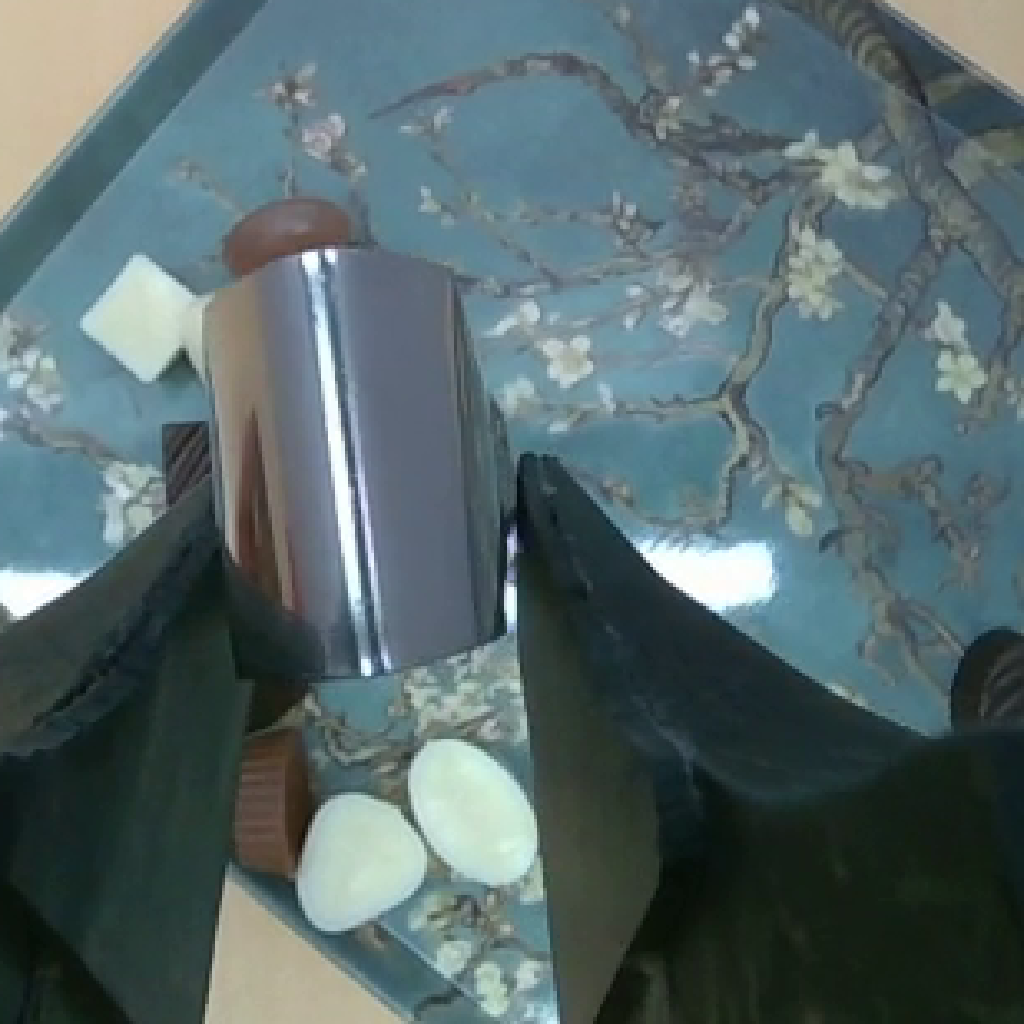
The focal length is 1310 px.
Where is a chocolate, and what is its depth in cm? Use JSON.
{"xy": [276, 803], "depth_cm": 33.0}
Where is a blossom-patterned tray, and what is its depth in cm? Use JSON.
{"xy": [909, 382], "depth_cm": 37.7}
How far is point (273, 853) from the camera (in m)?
0.328
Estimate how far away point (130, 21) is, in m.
0.407
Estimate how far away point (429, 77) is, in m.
0.396
